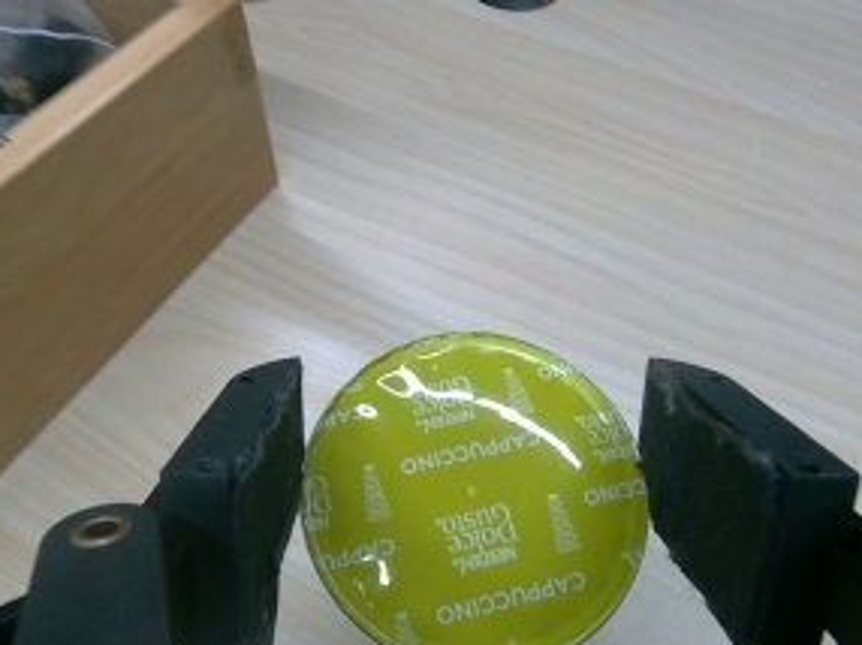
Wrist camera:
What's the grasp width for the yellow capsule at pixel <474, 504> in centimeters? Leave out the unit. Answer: 4.3
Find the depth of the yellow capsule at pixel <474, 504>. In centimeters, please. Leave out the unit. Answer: 8.0
